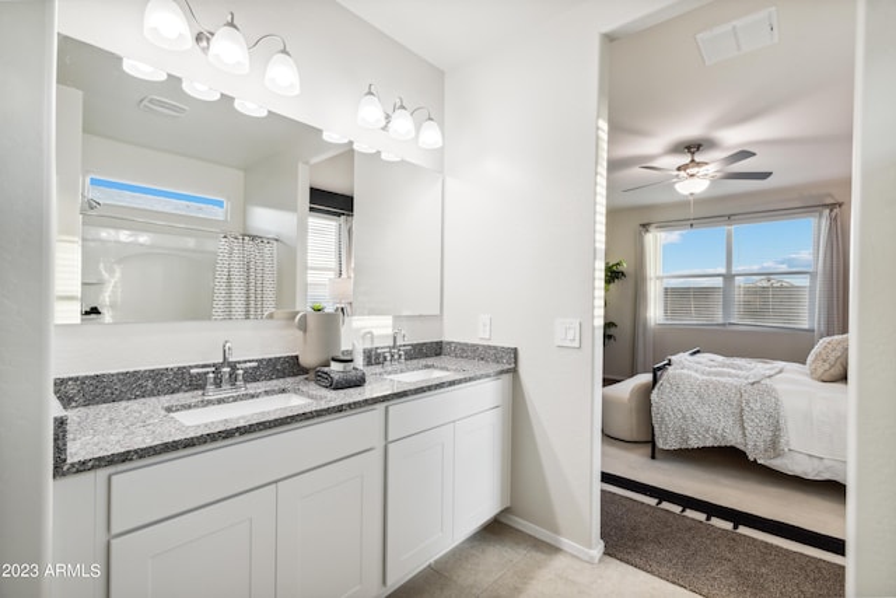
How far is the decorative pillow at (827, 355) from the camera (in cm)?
285.2
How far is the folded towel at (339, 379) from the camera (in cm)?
163.0
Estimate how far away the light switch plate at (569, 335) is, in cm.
196.0
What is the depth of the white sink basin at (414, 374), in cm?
212.9
